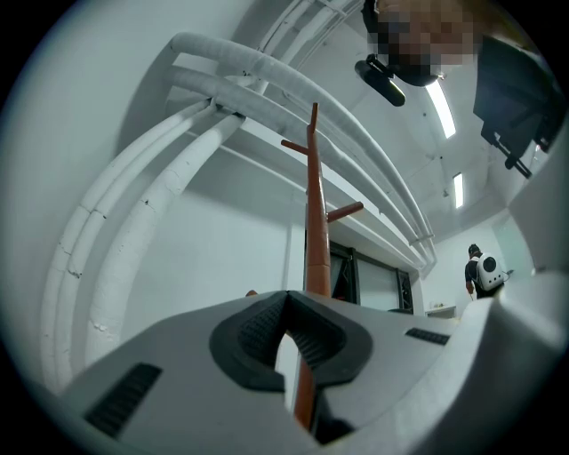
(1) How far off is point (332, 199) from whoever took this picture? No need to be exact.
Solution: Somewhere near 42 inches.
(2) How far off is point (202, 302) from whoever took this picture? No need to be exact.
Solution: Somewhere near 15 inches.
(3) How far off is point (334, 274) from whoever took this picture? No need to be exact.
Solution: Somewhere near 51 inches.
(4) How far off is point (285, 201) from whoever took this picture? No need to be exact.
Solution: Somewhere near 31 inches.
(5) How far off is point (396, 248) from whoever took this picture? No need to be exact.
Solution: Somewhere near 65 inches.
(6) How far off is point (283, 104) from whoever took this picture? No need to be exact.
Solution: Somewhere near 42 inches.
